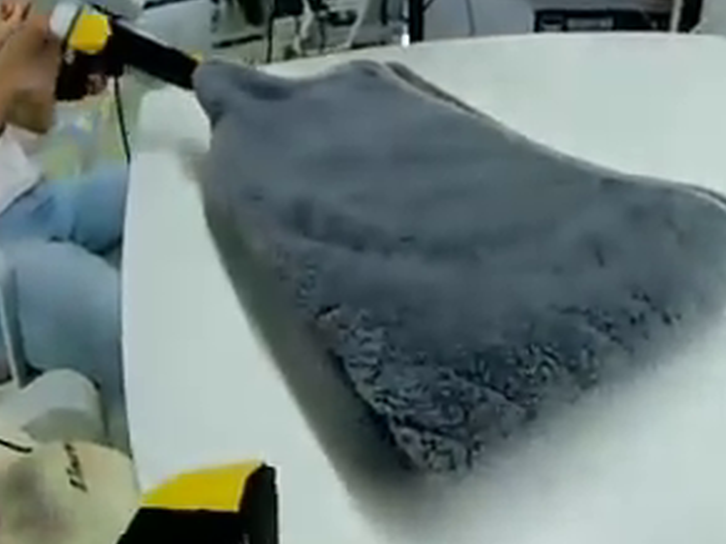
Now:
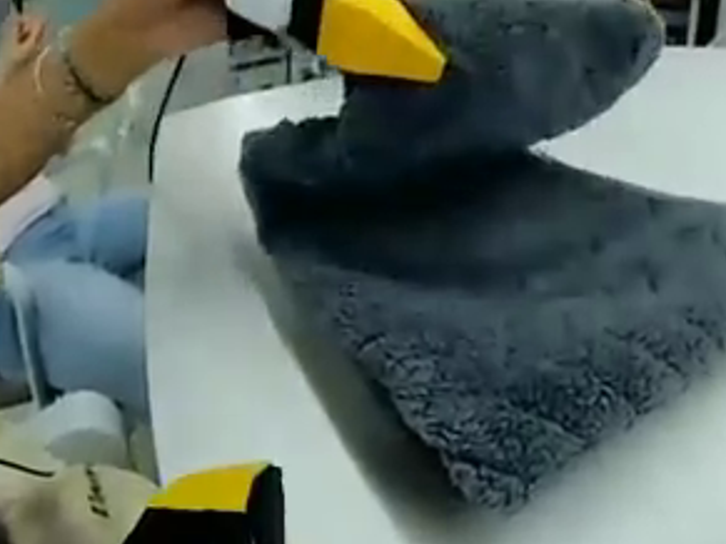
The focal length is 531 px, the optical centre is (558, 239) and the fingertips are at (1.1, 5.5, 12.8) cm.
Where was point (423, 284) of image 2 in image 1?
[379, 256]
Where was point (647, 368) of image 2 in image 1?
[589, 341]
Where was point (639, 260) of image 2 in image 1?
[589, 236]
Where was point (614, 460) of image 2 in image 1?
[559, 431]
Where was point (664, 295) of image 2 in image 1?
[612, 271]
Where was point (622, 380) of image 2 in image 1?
[564, 352]
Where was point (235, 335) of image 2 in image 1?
[204, 310]
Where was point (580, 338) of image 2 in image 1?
[525, 310]
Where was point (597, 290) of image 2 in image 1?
[545, 265]
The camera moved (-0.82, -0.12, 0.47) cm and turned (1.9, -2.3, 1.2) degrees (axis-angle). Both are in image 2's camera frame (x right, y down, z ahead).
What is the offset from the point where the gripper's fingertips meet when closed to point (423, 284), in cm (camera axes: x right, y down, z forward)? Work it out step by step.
In image 1: (379, 256)
Lens distortion: too large to triangulate
Depth by eye ~ 17.3 cm
Right of the camera = (x - centre x) * depth / focal length = (423 - 558) * 17.3 / 531 = -4.4 cm
Down from the camera = (y - centre y) * depth / focal length = (284 - 239) * 17.3 / 531 = 1.5 cm
Offset = (right, down, depth) - fingertips = (-4.4, 1.5, 17.3) - (1.1, 5.5, 12.8) = (-5.5, -4.0, 4.5) cm
Is that point where the fingertips would close? no
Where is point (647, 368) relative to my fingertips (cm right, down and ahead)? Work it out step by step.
In image 1: (589, 341)
Lens distortion: small
With the camera's turn undone = (589, 341) rotated by (-1.9, 2.3, -1.2) degrees = (613, 359)
Disparity in x = 613 - 647 = -34 px
Pixels from centre = 613 - 558 = 55 px
Depth = (focal length * move right - pixels from centre * move ahead) / disparity = (531 * (-0.82) - 55 * 0.47) / (-34) = (-435.42 - 25.85) / (-34) = -461.27 / (-34) = 13.6 cm
Right of the camera = (x - centre x) * depth / focal length = (647 - 558) * 13.6 / 531 = 2.3 cm
Down from the camera = (y - centre y) * depth / focal length = (368 - 239) * 13.6 / 531 = 3.3 cm
Offset = (right, down, depth) - fingertips = (2.3, 3.3, 13.6) - (1.1, 5.5, 12.8) = (1.2, -2.2, 0.8) cm
Is that point where the fingertips would close? no
